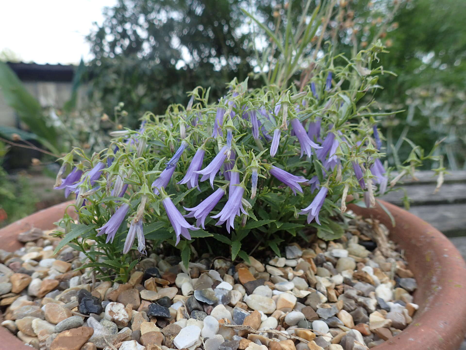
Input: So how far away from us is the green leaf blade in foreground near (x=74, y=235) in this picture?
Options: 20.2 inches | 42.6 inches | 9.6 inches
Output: 9.6 inches
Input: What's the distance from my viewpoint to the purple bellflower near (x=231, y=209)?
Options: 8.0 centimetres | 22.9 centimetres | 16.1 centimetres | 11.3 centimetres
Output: 22.9 centimetres
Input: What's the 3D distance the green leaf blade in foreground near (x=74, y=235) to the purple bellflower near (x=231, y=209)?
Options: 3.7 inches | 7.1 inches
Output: 3.7 inches
